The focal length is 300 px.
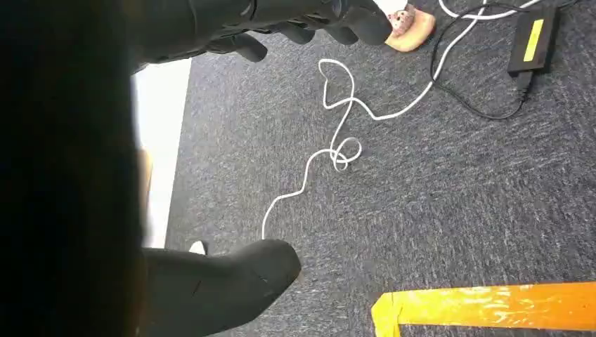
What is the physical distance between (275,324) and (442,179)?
53.8 centimetres

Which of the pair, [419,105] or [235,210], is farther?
[235,210]

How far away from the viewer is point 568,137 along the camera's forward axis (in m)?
0.47

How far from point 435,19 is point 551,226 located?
50.2cm

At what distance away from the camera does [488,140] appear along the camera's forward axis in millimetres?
545

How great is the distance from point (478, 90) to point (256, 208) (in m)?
0.67

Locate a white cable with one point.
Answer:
(341, 119)

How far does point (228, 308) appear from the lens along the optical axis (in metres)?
0.12

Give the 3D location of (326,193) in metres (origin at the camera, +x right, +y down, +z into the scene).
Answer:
(0.059, 0.060, 0.771)

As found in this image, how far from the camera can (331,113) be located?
839mm

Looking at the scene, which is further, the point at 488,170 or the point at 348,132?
the point at 348,132

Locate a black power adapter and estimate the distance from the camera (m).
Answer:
[535,38], 0.525 m

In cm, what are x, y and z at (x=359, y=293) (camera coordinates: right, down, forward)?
(11.8, 26.1, 63.1)

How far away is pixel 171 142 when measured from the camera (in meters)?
1.49

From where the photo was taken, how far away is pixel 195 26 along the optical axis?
133mm

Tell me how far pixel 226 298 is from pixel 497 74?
0.64m

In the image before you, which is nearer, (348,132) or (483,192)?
(483,192)

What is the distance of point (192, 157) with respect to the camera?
132.5 cm

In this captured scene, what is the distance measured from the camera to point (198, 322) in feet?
0.38
